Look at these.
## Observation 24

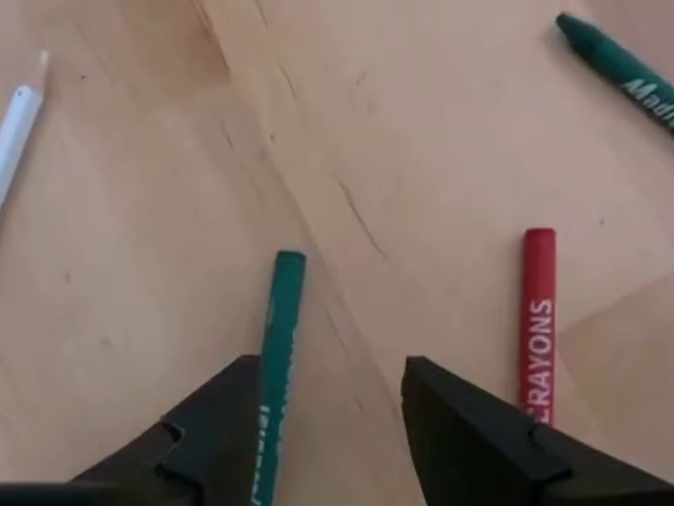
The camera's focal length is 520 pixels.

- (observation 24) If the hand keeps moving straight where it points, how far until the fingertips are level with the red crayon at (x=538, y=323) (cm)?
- About 2.6 centimetres
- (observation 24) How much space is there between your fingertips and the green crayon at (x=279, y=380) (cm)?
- About 2.3 centimetres
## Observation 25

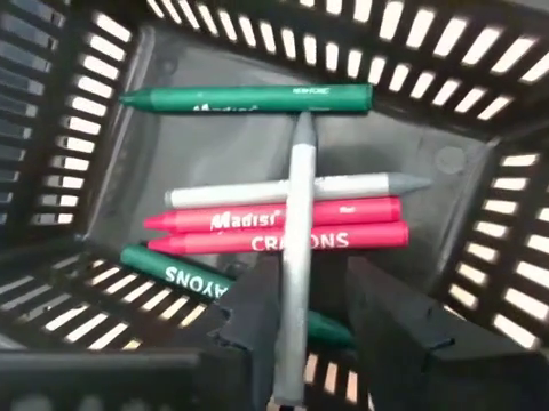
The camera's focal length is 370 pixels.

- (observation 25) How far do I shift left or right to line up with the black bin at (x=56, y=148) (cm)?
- 9.0 centimetres to the left
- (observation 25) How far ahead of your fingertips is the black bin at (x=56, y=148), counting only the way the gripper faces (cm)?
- About 3.4 centimetres
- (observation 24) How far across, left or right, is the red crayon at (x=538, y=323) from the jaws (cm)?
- 5.5 centimetres to the right
